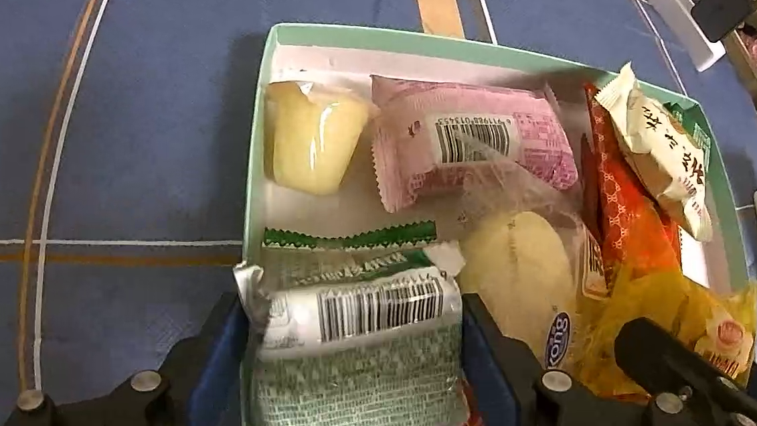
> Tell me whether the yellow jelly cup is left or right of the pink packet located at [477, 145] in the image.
left
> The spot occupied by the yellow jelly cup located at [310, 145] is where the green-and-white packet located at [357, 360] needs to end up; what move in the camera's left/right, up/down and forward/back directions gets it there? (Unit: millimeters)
left 16, up 61, forward 43
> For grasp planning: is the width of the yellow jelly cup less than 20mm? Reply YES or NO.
NO
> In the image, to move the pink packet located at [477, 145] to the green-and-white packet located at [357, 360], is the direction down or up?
down
